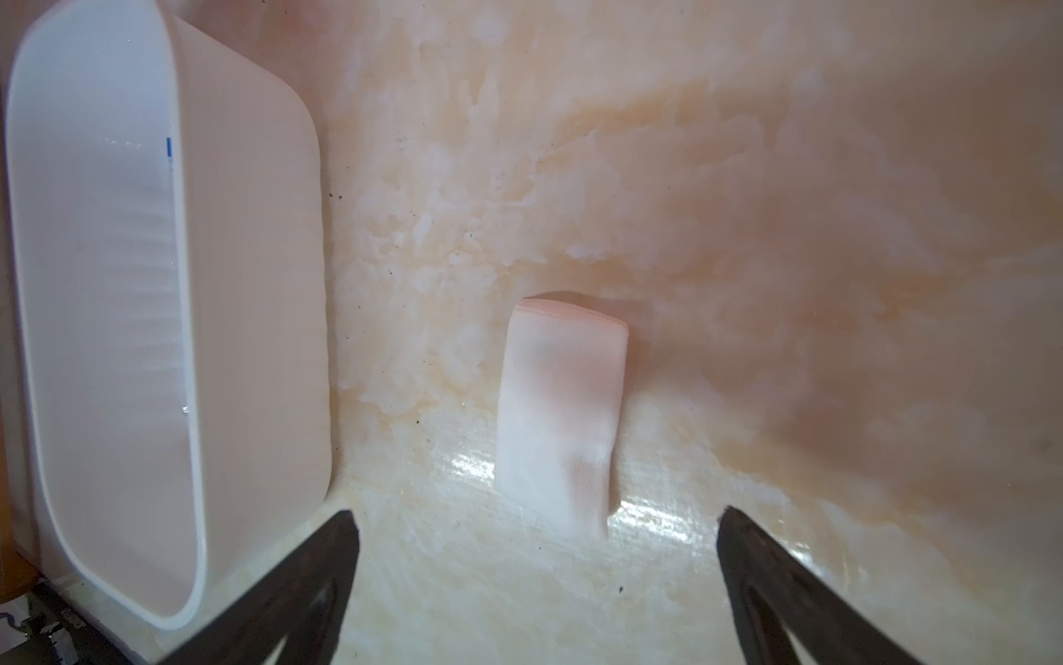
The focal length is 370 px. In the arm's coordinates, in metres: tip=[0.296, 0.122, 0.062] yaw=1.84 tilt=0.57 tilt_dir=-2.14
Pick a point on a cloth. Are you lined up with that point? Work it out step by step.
Cloth: pixel (557, 414)
Spot straight below the gripper: (589, 456)
Gap right in the image ~ -0.014 m
Gap up in the image ~ 0.014 m
Image right, in the arm's axes = (cos(yaw), sin(yaw)) = (cos(1.84), sin(1.84)) = (-0.266, 0.964)
Image up, in the arm's axes = (-sin(yaw), cos(yaw)) = (-0.964, -0.266)
Move = gap right * image right + gap up * image up = -0.014 * (-0.266, 0.964) + 0.014 * (-0.964, -0.266) = (-0.010, -0.017) m
Target = tip + move = (0.296, 0.122) + (-0.010, -0.017) = (0.286, 0.105) m
Distance to move = sqrt((-0.010)**2 + (-0.017)**2) = 0.01972 m
Lined up (within 0.02 m)? 0.01972 < 0.02, so yes
